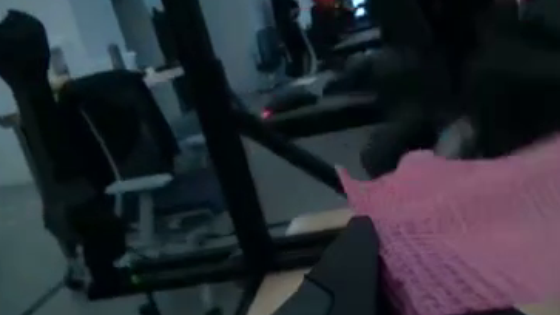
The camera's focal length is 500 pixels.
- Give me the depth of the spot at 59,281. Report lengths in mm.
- 3020 mm
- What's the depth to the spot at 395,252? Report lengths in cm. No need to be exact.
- 8 cm
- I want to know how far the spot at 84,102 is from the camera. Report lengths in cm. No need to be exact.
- 209 cm
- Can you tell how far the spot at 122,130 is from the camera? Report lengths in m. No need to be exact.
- 2.22 m
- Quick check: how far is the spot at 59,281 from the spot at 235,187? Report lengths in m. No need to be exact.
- 2.74 m
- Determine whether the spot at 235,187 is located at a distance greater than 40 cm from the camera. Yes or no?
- Yes
